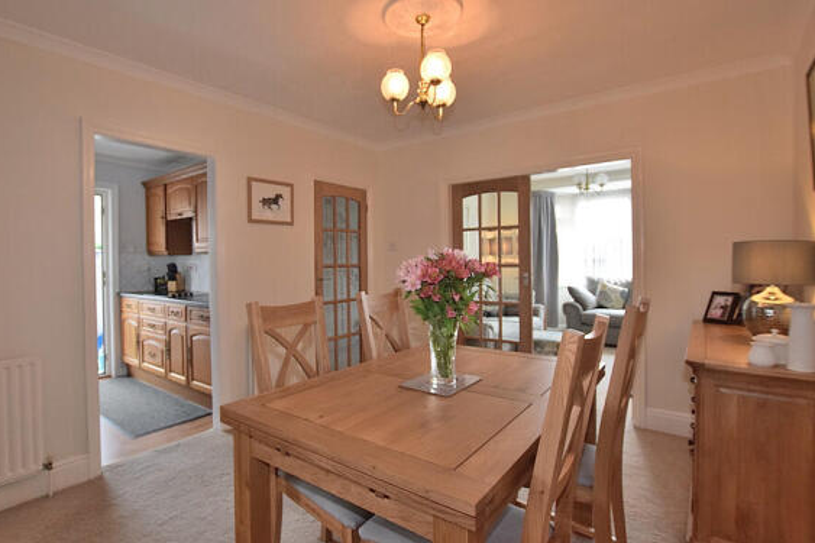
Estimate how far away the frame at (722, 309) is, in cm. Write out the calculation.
Opposite edges: (703, 314), (740, 313)
Actual size ≈ 22.6 cm
Apparent size = √((740 − 703)² + (314 − 313)²) = 37 px
Focal length ≈ 390 px
Depth = focal length × actual size ÷ apparent size = 390 × 22.6 ÷ 37 = 238.2 cm
